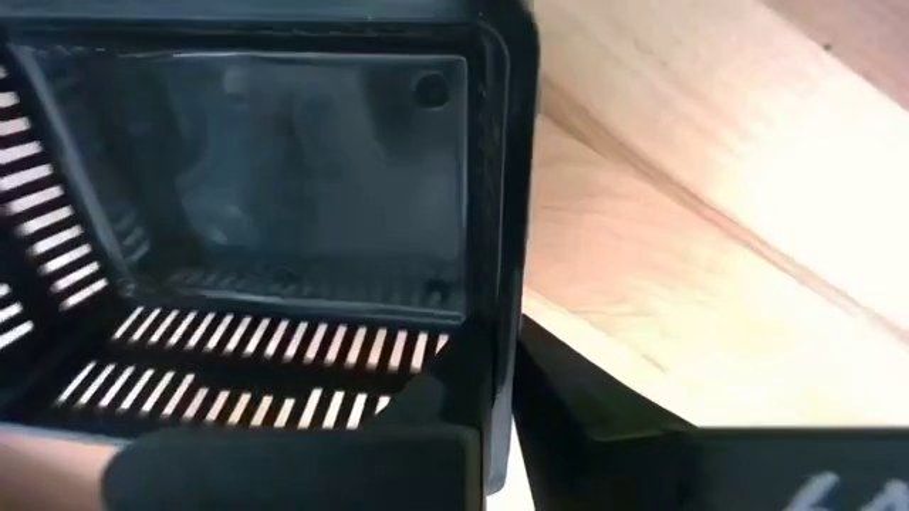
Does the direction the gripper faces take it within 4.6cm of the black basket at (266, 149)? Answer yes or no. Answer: No
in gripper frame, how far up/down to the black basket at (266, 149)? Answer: It's 3.9cm up in the gripper's frame.
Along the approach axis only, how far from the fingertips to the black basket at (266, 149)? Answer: About 4.6cm, forward only.
